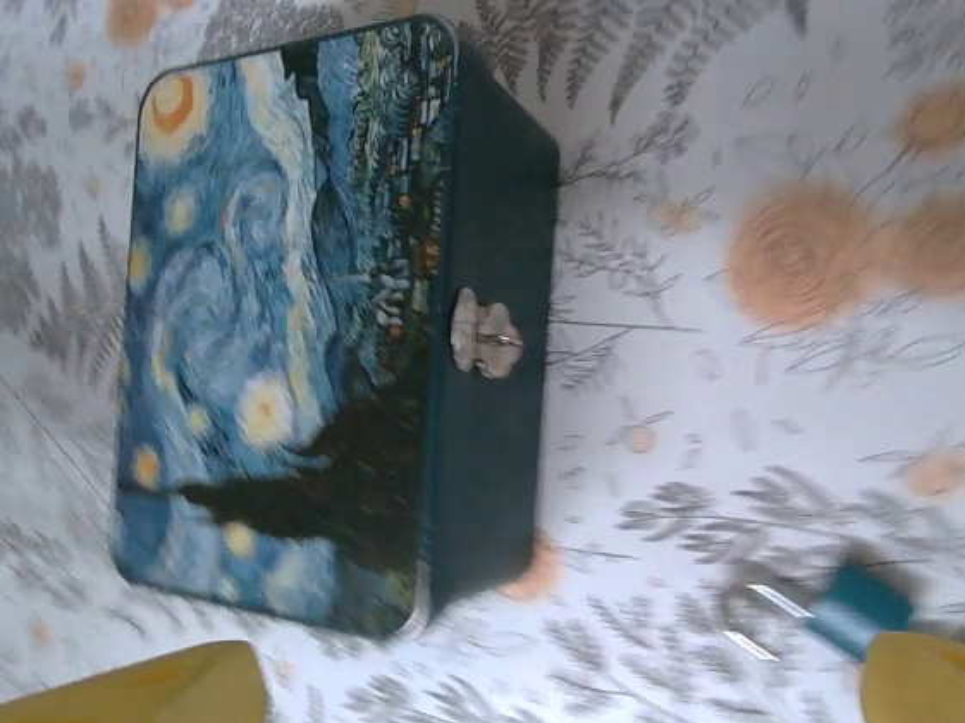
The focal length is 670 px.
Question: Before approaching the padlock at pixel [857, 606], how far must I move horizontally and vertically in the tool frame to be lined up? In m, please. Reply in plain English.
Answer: The alignment correction needed for the padlock at pixel [857, 606] in the gripper's frame is 0.088 metres right and 0.065 metres down.

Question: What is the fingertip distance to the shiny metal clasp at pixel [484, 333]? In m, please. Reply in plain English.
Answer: The gap between the jaw tips and the shiny metal clasp at pixel [484, 333] is about 0.121 metres.

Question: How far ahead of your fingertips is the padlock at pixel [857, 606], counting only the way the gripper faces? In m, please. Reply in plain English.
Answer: The forward distance from the fingertips along the approach axis to the padlock at pixel [857, 606] is 0.083 metres.

